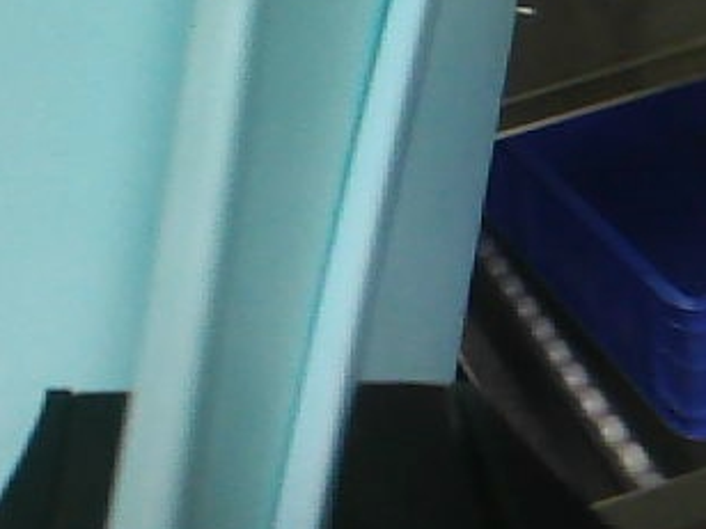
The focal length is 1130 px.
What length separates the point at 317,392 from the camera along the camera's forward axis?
104mm

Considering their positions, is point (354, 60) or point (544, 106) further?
point (544, 106)

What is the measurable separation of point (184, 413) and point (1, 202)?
0.119 metres

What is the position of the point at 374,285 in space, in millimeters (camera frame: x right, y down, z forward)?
(2, 2, 117)

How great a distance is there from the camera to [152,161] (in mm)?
189

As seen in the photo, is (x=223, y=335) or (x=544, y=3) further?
(x=544, y=3)

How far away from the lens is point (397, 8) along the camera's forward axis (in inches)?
4.71

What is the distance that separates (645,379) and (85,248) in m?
0.848

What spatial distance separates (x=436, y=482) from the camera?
96 millimetres

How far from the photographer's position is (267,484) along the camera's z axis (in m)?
0.098

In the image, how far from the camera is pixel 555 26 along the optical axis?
59.5 cm

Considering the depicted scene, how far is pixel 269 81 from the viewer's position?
10.3 centimetres

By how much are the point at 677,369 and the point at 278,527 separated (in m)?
0.890

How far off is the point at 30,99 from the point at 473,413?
0.117 metres

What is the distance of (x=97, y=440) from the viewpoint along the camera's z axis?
9.7 centimetres

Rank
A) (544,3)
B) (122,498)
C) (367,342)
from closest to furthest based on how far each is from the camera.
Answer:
(122,498)
(367,342)
(544,3)

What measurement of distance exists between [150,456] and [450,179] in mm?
113

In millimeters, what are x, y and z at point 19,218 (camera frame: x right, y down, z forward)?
(-58, -8, 194)

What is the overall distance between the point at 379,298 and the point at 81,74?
0.091 metres

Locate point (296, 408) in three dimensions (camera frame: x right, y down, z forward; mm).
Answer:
(-5, 13, 104)

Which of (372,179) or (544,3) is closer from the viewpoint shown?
(372,179)

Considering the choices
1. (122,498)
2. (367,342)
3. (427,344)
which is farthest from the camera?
(427,344)

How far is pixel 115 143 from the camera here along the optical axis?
0.191 m
